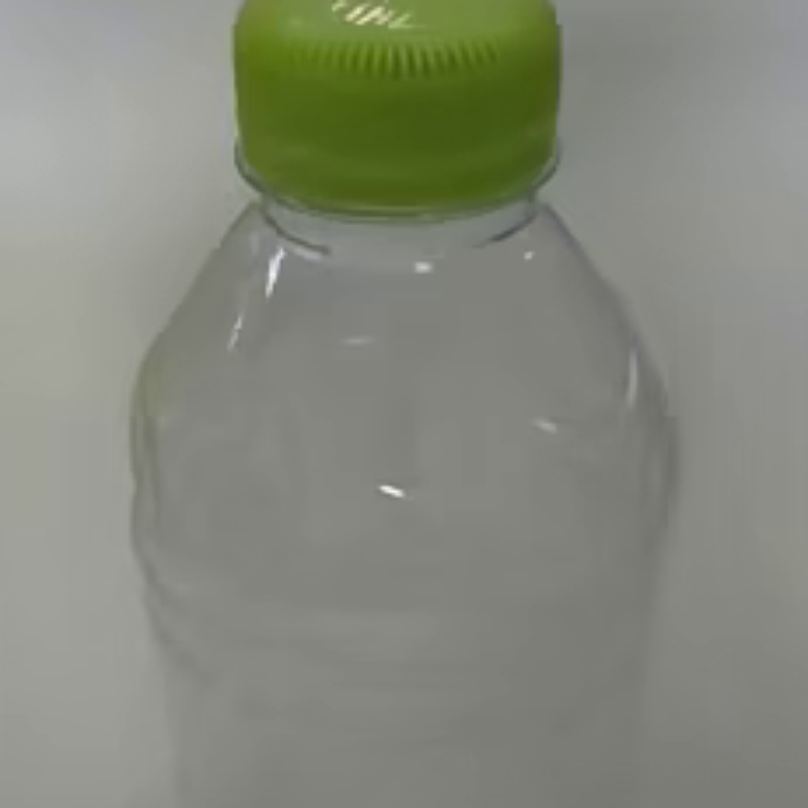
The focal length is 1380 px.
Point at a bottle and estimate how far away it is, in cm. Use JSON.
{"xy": [397, 515], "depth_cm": 14.1}
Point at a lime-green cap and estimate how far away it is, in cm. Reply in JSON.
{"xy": [386, 82], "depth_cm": 12.0}
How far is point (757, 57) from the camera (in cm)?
64.2
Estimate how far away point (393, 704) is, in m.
0.156
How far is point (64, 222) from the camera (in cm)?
52.8
